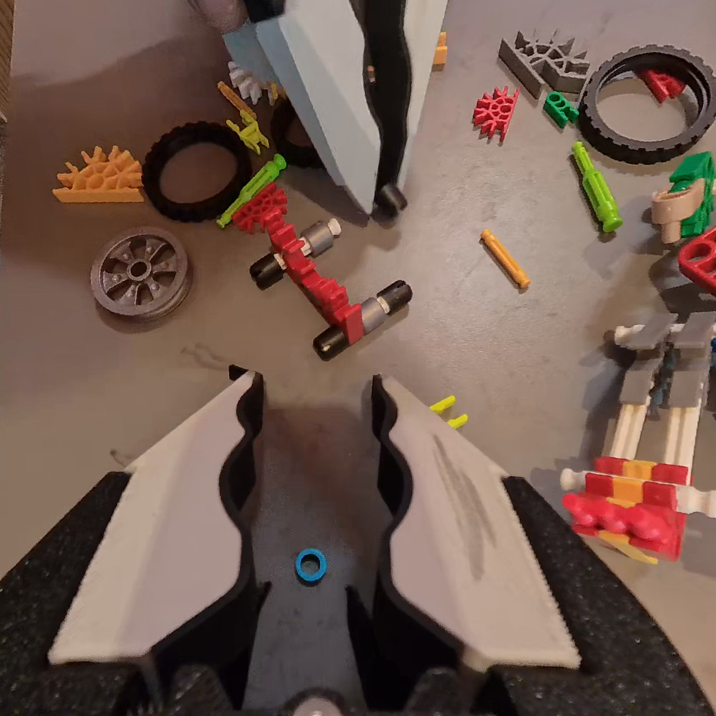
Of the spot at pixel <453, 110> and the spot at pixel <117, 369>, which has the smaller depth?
Going with the spot at pixel <117, 369>.

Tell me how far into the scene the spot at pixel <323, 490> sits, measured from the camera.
The camera is 14.7 centimeters from the spot at pixel <323, 490>.

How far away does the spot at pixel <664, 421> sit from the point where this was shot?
I'd say 15.2 centimeters.

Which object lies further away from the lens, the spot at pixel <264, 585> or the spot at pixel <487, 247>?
It's the spot at pixel <487, 247>.

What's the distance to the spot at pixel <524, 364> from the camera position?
16.3 centimeters or so.

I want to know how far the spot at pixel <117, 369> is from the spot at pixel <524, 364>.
Somewhere around 14.6 centimeters.

